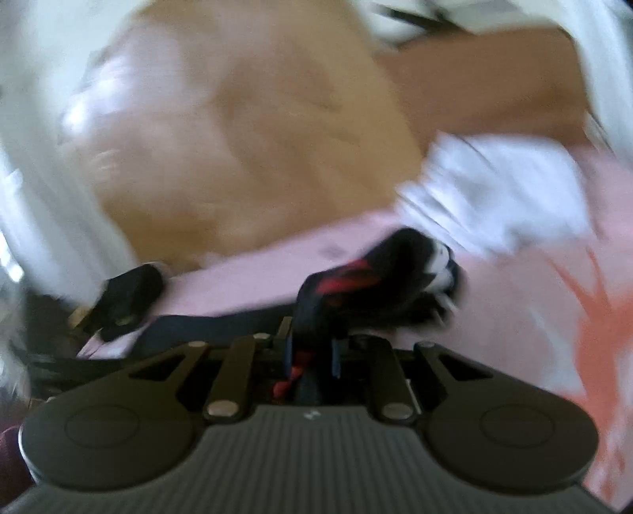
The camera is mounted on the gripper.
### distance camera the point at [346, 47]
33.4 centimetres.

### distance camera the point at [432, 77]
31.8 centimetres.

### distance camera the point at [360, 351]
9.4 centimetres.

